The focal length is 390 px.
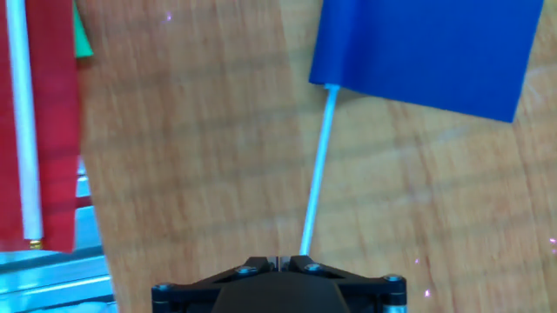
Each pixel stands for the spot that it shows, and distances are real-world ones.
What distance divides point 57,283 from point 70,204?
6.2cm

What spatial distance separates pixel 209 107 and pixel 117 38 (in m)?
0.08

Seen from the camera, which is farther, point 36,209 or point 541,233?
point 541,233

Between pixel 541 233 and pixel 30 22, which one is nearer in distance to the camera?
pixel 30 22

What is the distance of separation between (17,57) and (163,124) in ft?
0.36

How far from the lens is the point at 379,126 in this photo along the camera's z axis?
30.7 cm

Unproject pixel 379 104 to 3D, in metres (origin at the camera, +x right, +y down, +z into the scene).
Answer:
(0.075, -0.044, 0.305)

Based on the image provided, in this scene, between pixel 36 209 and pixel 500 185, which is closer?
pixel 36 209

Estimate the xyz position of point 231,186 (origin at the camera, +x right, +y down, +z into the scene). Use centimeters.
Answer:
(-3.9, 1.9, 30.3)

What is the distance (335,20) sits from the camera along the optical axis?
0.28 meters

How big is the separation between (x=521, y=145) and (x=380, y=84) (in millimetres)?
125

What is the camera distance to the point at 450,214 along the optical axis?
0.32 meters

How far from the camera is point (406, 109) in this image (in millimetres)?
307

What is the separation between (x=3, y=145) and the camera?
28.6 cm

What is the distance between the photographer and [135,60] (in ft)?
0.95

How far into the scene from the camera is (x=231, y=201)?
0.998 ft

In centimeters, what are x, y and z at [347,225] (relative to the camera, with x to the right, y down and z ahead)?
(5.2, 5.1, 31.2)

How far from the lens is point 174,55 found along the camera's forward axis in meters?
0.29

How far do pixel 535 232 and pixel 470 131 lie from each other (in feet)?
0.33

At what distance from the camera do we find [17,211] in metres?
0.29

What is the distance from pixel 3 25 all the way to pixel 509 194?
403mm
